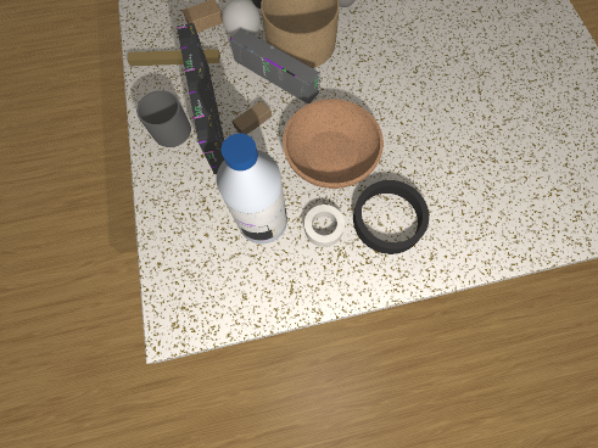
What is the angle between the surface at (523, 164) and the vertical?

90°.

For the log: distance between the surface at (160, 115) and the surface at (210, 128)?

5 inches.

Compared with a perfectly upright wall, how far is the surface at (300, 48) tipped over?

1°.

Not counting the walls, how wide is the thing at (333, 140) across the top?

5 inches.

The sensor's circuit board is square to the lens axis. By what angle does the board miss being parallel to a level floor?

20°.

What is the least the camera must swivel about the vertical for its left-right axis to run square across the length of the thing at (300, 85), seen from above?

50°.

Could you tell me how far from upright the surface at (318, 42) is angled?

1°.

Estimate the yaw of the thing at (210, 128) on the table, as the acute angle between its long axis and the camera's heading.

10°.

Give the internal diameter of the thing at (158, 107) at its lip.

2 inches.

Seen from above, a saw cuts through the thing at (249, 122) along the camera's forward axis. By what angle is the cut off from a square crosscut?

41°.

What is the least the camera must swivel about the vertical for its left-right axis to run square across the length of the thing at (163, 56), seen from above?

88°.

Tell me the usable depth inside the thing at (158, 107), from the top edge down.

2 inches.

